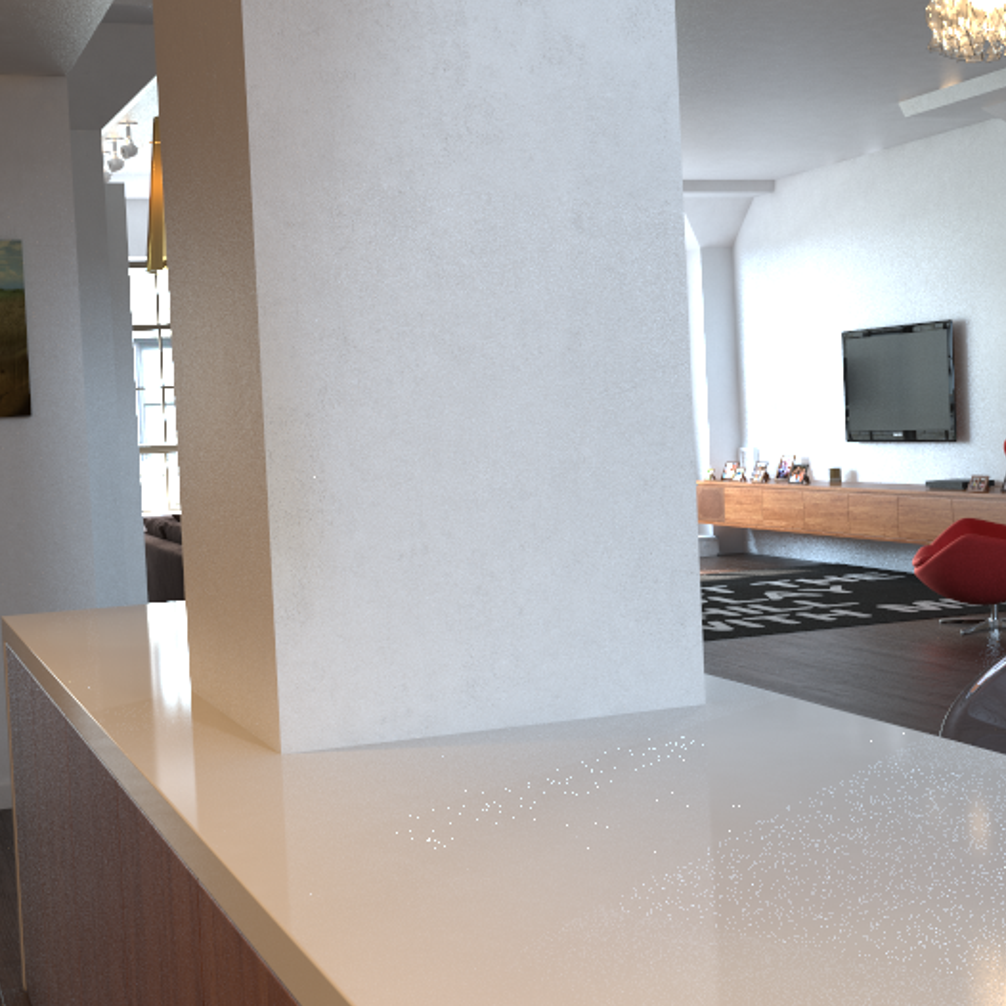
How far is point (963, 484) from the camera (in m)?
11.130
